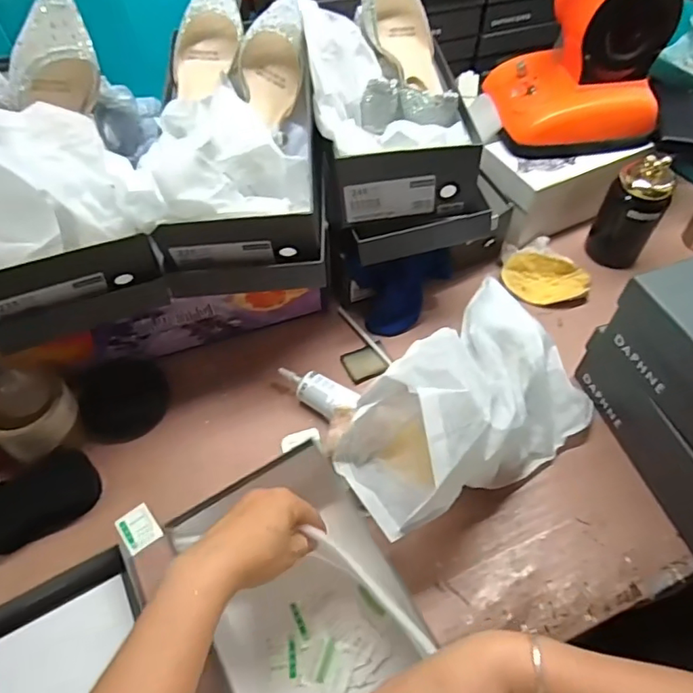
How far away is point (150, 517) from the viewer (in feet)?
1.929

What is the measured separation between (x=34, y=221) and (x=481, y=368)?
445 millimetres

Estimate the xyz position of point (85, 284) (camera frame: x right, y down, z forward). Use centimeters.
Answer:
(-24.9, -6.0, 51.8)

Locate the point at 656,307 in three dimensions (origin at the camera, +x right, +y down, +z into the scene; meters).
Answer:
(0.293, -0.036, 0.500)

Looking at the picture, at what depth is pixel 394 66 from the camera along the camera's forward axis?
66.2 centimetres

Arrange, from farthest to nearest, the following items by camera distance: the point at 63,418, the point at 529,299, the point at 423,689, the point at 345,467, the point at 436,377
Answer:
the point at 529,299
the point at 63,418
the point at 345,467
the point at 436,377
the point at 423,689

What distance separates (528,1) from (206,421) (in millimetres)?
925

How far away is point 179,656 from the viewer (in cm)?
32.5

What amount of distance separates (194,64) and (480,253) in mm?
435

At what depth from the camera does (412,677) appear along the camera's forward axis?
0.326 metres

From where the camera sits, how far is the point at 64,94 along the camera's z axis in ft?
1.821

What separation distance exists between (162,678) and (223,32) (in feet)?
2.036

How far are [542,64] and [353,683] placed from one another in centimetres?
78.8

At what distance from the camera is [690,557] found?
54.5 centimetres

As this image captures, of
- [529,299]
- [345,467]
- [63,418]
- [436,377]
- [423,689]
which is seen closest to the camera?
[423,689]

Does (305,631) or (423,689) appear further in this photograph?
(305,631)

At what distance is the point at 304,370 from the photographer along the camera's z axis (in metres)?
0.683

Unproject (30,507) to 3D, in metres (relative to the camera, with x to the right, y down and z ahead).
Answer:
(-0.331, 0.169, 0.573)

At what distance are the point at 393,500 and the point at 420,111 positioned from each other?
16.51 inches

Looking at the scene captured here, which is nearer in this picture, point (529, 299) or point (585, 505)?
point (585, 505)

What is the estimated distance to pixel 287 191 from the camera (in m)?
0.549

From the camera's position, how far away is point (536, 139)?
0.739m

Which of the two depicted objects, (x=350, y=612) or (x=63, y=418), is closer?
(x=350, y=612)
